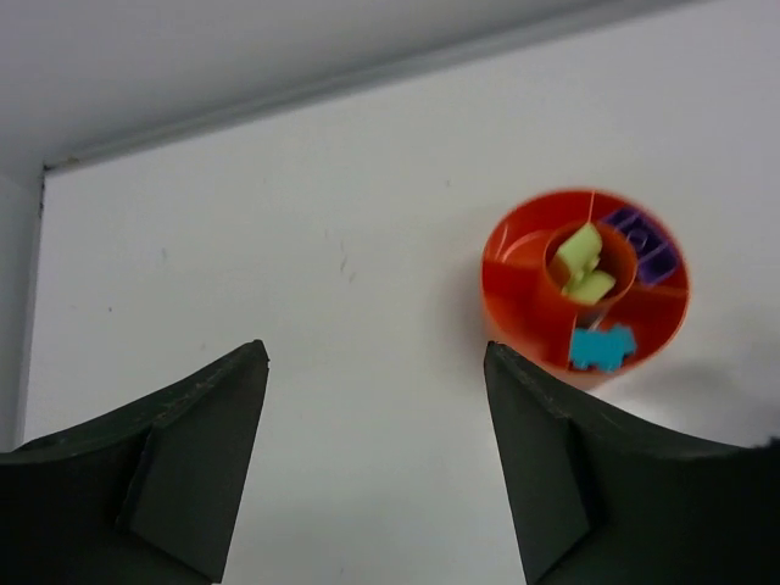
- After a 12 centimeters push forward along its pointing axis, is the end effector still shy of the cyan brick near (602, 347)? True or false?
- false
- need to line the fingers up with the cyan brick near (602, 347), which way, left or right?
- right
